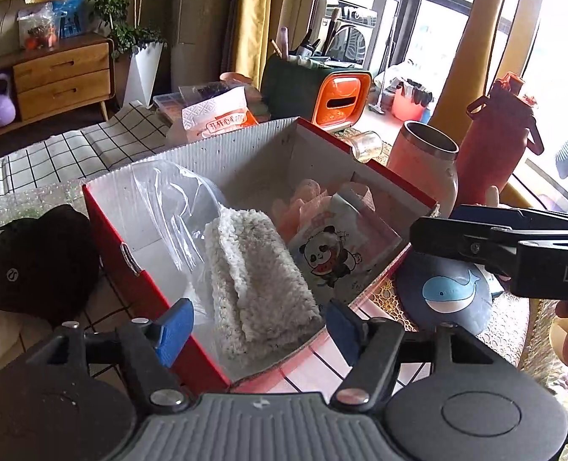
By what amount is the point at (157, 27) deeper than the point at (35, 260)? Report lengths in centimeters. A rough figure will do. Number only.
123
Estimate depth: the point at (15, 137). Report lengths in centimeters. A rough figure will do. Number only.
120
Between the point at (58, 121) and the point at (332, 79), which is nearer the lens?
point at (332, 79)
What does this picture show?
A robot gripper's view of a cluttered table with an open box holding a fluffy cloth and clear plastic bags, with bottles and other household items around it.
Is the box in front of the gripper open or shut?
It's open.
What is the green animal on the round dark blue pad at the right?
The animal is light blue, not green.
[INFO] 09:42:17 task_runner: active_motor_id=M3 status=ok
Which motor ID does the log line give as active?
The active motor ID is M3.
